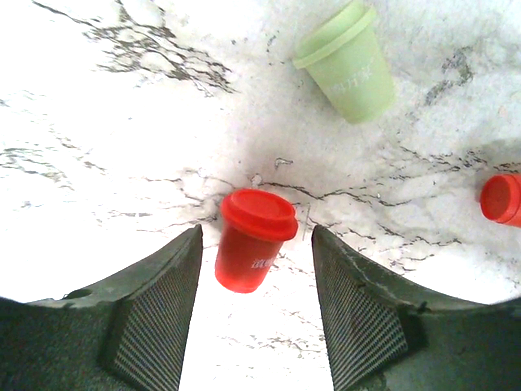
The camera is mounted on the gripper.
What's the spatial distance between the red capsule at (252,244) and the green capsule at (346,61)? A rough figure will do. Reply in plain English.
It comes to 83 mm.
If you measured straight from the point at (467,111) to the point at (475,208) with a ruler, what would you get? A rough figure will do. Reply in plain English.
The distance is about 54 mm.
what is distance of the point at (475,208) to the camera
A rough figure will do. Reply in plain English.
177 mm, roughly.
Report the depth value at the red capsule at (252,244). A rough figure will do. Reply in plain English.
136 mm.
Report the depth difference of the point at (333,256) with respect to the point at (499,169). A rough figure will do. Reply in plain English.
My estimate is -63 mm.
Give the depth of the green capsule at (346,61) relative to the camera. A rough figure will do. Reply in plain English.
It's about 125 mm away.
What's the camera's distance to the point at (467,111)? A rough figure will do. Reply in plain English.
164 mm from the camera.
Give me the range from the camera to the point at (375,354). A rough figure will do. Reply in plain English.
Close to 71 mm.
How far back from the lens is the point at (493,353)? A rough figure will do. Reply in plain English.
The camera is 41 mm from the point at (493,353).
